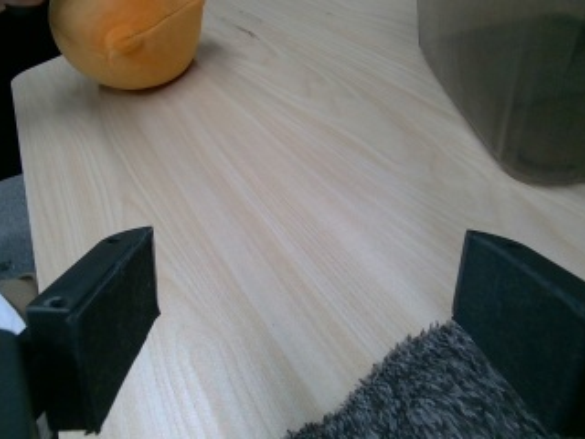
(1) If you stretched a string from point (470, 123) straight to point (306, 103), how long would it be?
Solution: 4.9in.
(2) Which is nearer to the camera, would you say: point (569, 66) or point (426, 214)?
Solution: Point (569, 66).
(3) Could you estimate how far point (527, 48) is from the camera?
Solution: 7.1in.
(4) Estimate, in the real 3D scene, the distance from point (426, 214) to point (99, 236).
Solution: 8.1in.
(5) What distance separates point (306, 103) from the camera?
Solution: 12.7in.
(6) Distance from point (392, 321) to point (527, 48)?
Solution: 5.3in.
